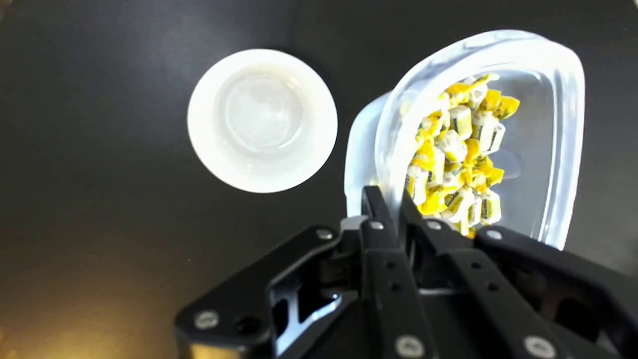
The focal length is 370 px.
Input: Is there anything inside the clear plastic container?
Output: Yes, wrapped pieces.
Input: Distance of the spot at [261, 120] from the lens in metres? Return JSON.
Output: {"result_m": 0.47}
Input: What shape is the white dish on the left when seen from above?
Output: The white dish is round.
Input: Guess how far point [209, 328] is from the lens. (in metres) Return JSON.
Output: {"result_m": 0.08}
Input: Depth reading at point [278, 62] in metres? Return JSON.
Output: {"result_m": 0.40}
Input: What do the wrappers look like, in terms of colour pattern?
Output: Yellow and white with dark markings
